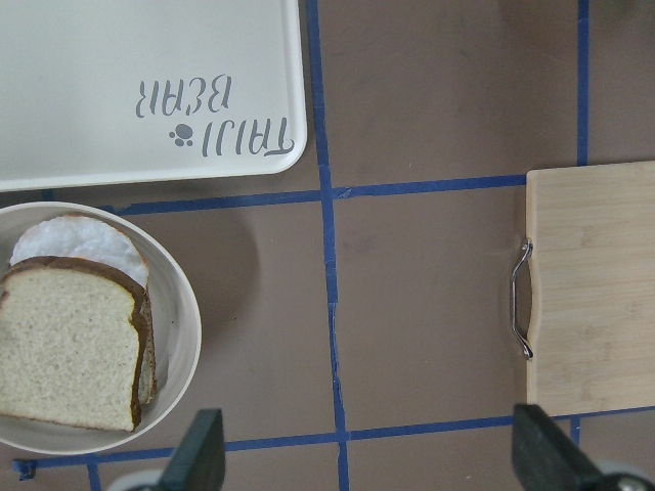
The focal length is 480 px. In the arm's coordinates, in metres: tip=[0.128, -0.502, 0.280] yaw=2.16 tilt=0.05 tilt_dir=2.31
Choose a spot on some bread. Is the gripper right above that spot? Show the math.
Bread: pixel (74, 314)
Going straight down, the gripper lands at: (327, 276)
Error right in the picture ~ -0.193 m
Error up in the picture ~ -0.009 m
Picture right, in the arm's axes = (cos(yaw), sin(yaw)) = (cos(2.16), sin(2.16)) = (-0.556, 0.831)
Picture up, in the arm's axes = (-sin(yaw), cos(yaw)) = (-0.831, -0.556)
Move = error right * picture right + error up * picture up = -0.193 * (-0.556, 0.831) + (-0.009) * (-0.831, -0.556) = (0.115, -0.155) m
Goal = tip + move = (0.128, -0.502) + (0.115, -0.155) = (0.243, -0.657) m
Distance to move = sqrt(0.115**2 + (-0.155)**2) = 0.193 m
Lined up (within 0.02 m)? 0.193 >= 0.02, so no
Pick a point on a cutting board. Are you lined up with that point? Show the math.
Cutting board: pixel (590, 224)
Going straight down, the gripper lands at: (327, 276)
Error right in the picture ~ 0.239 m
Error up in the picture ~ 0.044 m
Picture right, in the arm's axes = (cos(yaw), sin(yaw)) = (cos(2.16), sin(2.16)) = (-0.556, 0.831)
Picture up, in the arm's axes = (-sin(yaw), cos(yaw)) = (-0.831, -0.556)
Move = error right * picture right + error up * picture up = 0.239 * (-0.556, 0.831) + 0.044 * (-0.831, -0.556) = (-0.169, 0.174) m
Goal = tip + move = (0.128, -0.502) + (-0.169, 0.174) = (-0.041, -0.328) m
Distance to move = sqrt((-0.169)**2 + 0.174**2) = 0.243 m
Lined up (within 0.02 m)? 0.243 >= 0.02, so no
